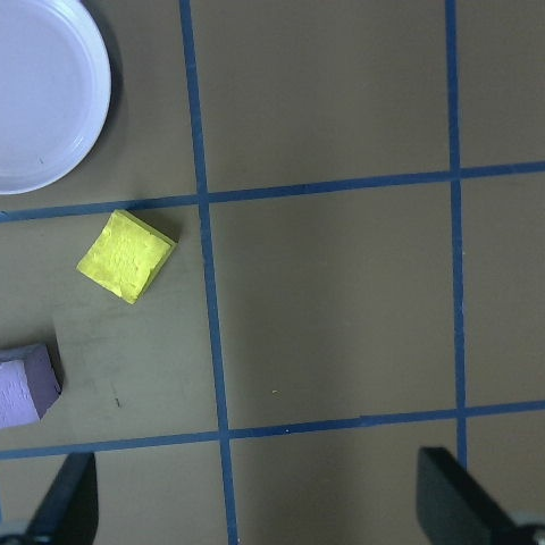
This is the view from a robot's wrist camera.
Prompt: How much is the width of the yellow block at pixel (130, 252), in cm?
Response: Around 5.6 cm.

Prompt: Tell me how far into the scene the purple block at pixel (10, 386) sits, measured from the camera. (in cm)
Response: Around 45.9 cm.

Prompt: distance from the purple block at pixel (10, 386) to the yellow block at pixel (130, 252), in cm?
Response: Around 15.9 cm.

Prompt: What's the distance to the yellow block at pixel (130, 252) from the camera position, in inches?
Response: Around 17.5 in.

